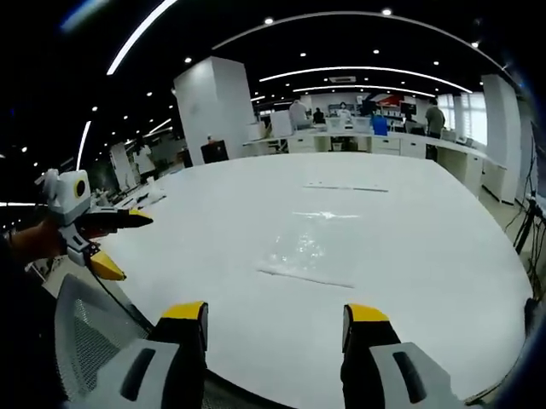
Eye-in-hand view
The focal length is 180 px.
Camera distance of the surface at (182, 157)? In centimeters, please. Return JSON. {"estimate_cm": 303.4}
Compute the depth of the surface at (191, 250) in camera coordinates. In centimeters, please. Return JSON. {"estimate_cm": 39.3}
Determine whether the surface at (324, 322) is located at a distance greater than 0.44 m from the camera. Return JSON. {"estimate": false}
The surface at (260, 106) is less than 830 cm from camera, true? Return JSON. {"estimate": true}
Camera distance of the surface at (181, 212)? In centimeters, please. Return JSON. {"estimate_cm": 61.2}
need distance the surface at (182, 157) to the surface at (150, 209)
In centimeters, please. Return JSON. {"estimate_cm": 280.6}
